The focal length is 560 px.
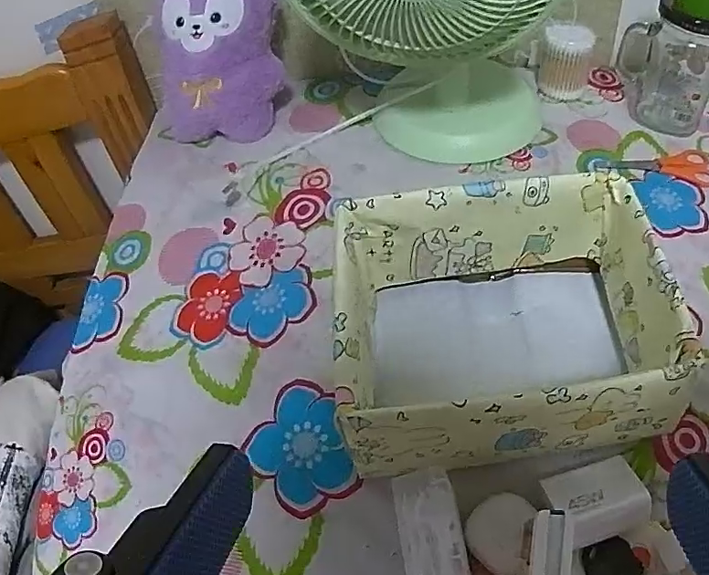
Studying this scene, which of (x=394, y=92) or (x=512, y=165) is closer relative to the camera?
(x=512, y=165)

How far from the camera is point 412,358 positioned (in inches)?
15.30

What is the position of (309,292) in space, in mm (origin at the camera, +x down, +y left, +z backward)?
(4, 36, -447)

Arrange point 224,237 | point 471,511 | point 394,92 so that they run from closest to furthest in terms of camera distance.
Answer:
point 471,511 → point 224,237 → point 394,92

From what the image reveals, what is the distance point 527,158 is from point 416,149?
10.8 centimetres

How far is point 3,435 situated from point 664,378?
2.221 feet

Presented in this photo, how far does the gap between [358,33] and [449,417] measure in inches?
11.24

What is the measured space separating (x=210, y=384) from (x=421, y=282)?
178 mm

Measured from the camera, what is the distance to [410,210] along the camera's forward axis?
361 millimetres

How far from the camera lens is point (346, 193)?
511 millimetres

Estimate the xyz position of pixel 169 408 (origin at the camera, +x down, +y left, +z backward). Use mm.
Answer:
(89, 142, -403)

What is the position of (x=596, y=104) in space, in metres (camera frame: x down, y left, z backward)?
(-0.204, -0.259, -0.551)

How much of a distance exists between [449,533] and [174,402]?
0.228 m

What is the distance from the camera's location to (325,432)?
1.227ft

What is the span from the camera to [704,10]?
0.397 meters

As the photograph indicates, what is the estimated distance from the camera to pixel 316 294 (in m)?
0.444

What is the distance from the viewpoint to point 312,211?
0.502 metres

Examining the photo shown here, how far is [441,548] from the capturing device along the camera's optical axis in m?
0.278

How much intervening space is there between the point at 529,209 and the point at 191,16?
37.9 centimetres

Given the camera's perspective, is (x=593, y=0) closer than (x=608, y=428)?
No

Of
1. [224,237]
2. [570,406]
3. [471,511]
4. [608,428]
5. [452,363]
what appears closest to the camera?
[570,406]

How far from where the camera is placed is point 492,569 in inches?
11.54

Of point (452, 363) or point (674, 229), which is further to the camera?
point (674, 229)
